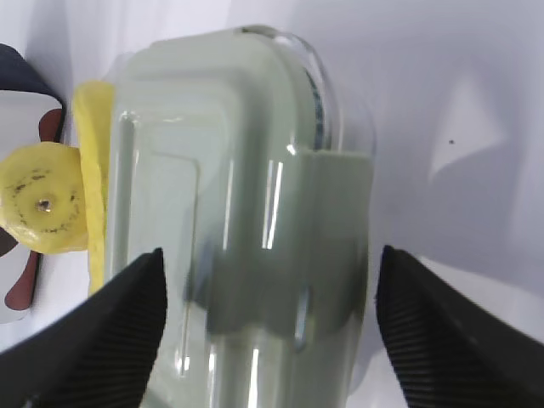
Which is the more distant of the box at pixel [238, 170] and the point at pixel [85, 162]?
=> point at pixel [85, 162]
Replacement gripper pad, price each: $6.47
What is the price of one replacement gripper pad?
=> $6.47
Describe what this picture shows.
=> A close-up from a gripper shows a pale green, rounded, box-like object on a light surface between two dark fingertips, with yellow and dark red items at the left.
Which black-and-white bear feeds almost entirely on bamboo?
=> The giant panda feeds almost entirely on bamboo.
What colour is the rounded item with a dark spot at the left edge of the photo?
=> It is yellow.
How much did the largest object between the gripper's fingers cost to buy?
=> The photo doesn't show what it cost, so I can't tell.
